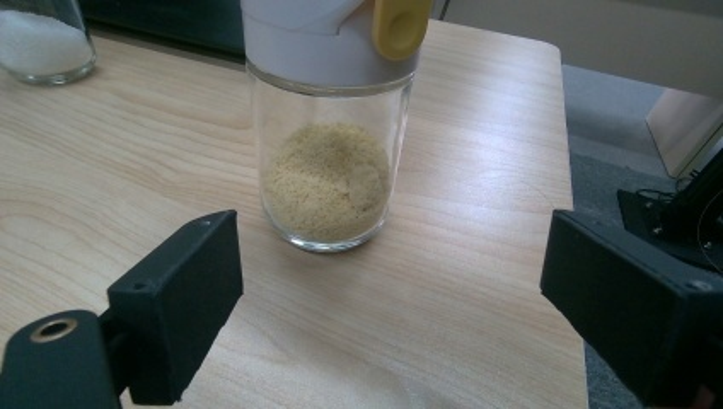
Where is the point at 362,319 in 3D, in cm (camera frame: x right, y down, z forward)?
(0.1, 4.5, 14.7)

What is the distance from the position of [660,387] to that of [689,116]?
1.923 m

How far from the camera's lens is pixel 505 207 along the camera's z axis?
0.206 meters

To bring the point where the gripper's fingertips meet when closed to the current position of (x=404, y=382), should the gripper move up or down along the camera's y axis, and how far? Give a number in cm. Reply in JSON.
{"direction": "down", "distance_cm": 5.4}

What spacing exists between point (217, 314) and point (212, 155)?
0.505 ft

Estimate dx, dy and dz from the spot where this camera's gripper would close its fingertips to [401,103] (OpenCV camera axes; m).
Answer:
(0.006, -0.044, 0.016)

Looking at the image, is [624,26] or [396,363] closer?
[396,363]

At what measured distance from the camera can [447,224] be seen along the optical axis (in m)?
0.192

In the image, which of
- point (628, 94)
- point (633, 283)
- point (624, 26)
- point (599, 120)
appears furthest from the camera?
point (628, 94)

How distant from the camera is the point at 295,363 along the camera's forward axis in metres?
0.131

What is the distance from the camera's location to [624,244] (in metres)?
0.075

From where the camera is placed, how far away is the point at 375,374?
131mm

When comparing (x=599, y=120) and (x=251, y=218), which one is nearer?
(x=251, y=218)

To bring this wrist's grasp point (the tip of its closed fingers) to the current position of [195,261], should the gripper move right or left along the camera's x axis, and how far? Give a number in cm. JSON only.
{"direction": "left", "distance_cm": 4.2}

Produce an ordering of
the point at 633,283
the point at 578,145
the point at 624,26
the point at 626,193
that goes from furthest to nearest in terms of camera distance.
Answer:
1. the point at 578,145
2. the point at 626,193
3. the point at 624,26
4. the point at 633,283

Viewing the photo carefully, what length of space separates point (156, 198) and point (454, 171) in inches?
6.59

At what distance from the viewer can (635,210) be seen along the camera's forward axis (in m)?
1.272

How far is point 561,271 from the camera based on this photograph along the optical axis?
8.9 centimetres

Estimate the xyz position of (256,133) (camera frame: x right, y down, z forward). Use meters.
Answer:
(-0.040, -0.028, 0.144)

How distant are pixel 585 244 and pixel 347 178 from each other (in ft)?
0.267

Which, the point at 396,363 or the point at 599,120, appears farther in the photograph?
the point at 599,120

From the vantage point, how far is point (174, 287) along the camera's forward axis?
0.066 metres

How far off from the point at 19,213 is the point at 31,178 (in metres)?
0.028

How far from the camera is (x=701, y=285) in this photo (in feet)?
0.199

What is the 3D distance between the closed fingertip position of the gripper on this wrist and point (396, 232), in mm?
73

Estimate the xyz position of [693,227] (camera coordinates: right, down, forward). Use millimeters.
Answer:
(1053, 70, 1159)

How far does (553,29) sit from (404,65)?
1.519m
